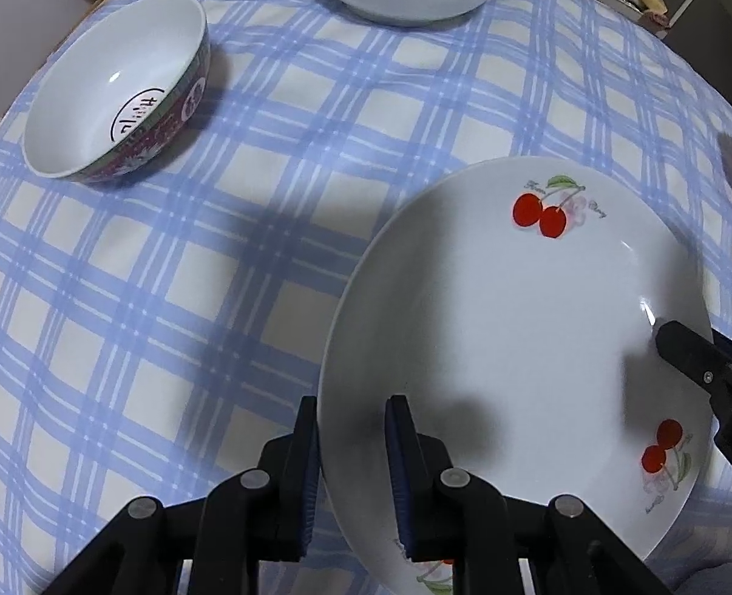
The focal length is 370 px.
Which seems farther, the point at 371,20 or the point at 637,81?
the point at 637,81

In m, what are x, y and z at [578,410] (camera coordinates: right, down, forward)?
(0.101, 0.052, 0.151)

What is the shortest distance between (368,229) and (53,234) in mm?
177

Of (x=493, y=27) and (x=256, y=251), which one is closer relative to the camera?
(x=256, y=251)

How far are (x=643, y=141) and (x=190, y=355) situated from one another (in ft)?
1.018

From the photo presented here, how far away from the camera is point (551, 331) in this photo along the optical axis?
157 millimetres

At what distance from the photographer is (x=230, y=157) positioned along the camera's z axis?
6.59 inches

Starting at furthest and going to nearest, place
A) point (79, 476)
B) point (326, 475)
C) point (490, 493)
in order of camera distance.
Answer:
1. point (79, 476)
2. point (326, 475)
3. point (490, 493)

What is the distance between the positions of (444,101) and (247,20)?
0.141 m

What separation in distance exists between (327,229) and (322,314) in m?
0.038

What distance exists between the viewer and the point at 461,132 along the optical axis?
0.580ft

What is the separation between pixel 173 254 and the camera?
0.513 feet

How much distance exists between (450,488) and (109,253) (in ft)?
0.585

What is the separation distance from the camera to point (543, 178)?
0.450 ft

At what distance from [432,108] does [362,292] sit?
118mm

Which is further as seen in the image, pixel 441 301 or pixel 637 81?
pixel 637 81

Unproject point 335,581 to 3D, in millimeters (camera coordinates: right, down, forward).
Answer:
(-13, 127, 133)

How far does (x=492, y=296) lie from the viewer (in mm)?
154

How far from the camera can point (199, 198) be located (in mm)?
162

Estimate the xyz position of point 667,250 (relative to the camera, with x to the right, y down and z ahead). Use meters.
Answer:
(0.146, -0.024, 0.137)

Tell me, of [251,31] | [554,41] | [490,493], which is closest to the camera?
[490,493]

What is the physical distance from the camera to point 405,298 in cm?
13.9

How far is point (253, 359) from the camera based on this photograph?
151mm
